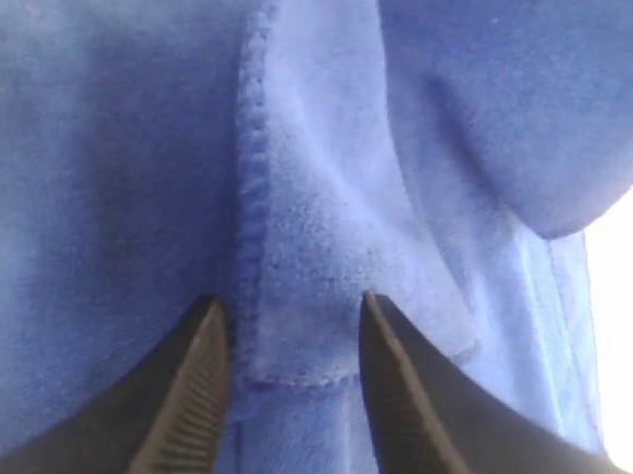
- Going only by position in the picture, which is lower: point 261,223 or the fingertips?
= the fingertips
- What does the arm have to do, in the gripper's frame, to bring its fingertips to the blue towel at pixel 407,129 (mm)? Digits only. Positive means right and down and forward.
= 41, -26, 83
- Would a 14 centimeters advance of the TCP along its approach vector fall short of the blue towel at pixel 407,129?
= no
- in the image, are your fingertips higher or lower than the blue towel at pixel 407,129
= lower
